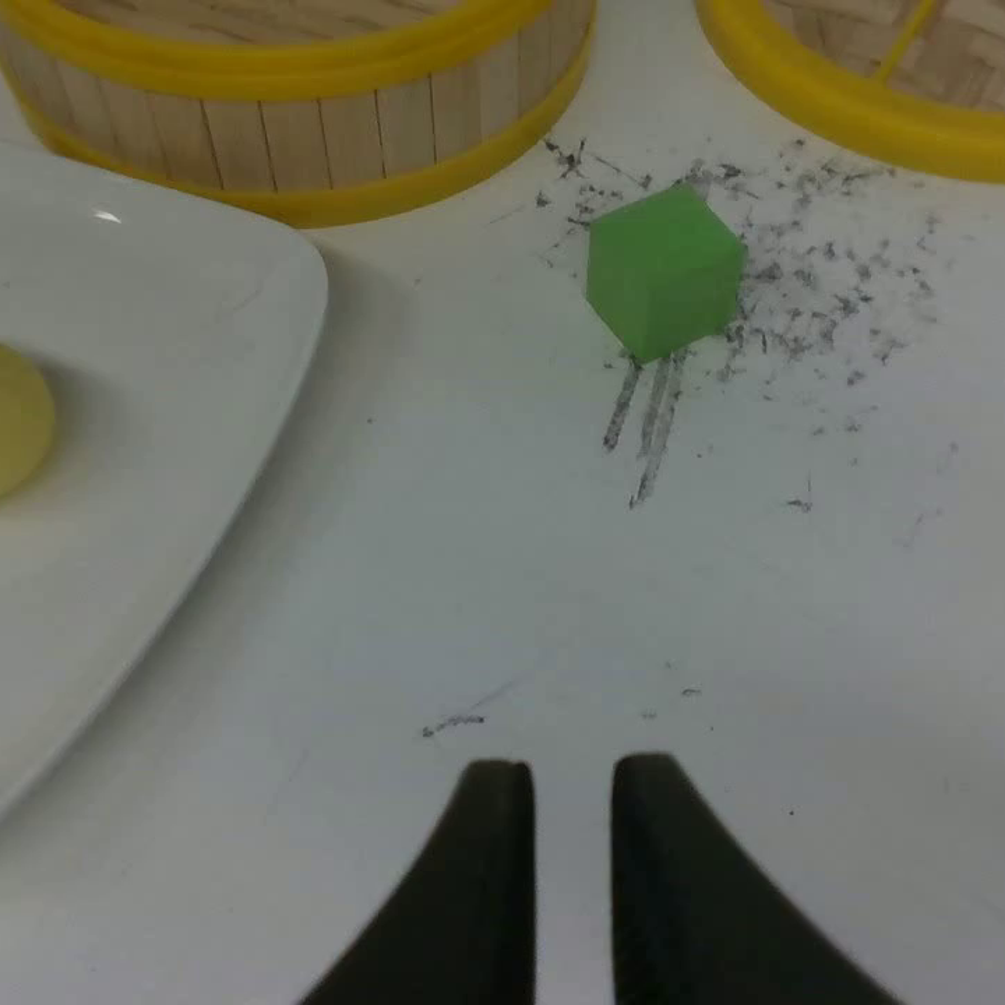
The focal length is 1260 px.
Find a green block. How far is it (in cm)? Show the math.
Pixel: (666, 256)
Opposite edges: (590, 304), (739, 240)
Span in pixels = √((739 − 590)² + (304 − 240)²) = 162 px
Physical span ≈ 5.2 cm
Depth = focal length × physical span ÷ span in pixels = 1260 × 5.2 ÷ 162 = 40.4 cm
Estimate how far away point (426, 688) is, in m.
0.34
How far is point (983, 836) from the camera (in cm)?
31.5
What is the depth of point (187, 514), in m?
0.35
